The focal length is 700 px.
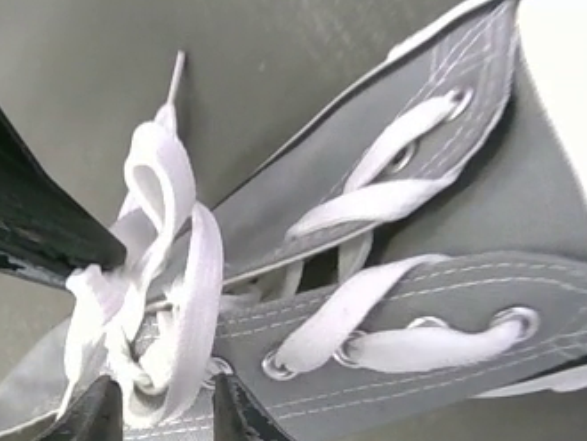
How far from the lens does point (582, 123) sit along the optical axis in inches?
5.63

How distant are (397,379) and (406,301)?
0.059ft

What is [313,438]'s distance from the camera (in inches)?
6.43

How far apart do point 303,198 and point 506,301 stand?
0.060 metres

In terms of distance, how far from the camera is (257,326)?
0.154m

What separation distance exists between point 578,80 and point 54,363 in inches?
6.47

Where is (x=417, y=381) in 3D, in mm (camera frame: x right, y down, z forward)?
(26, 35, 152)

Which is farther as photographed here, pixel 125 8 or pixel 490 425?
pixel 125 8

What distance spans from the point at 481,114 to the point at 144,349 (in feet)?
0.289

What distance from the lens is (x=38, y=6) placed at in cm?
27.8

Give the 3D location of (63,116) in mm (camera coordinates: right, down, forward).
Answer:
(-90, -41, 269)

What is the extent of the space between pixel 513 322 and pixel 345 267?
3.8 centimetres

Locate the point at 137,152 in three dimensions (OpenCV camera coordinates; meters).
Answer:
(-0.031, -0.013, 0.136)

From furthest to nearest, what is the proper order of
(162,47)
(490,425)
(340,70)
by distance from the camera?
(162,47) → (340,70) → (490,425)

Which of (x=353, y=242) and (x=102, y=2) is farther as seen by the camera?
(x=102, y=2)

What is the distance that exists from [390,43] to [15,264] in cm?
12.3

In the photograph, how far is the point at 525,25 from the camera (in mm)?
155

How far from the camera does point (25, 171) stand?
0.522 feet

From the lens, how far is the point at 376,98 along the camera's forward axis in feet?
0.584

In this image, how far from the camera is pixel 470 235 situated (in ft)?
0.490

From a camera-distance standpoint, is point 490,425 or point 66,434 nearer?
point 66,434

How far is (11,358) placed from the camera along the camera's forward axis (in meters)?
0.281

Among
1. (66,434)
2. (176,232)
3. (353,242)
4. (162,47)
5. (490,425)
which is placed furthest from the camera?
(162,47)
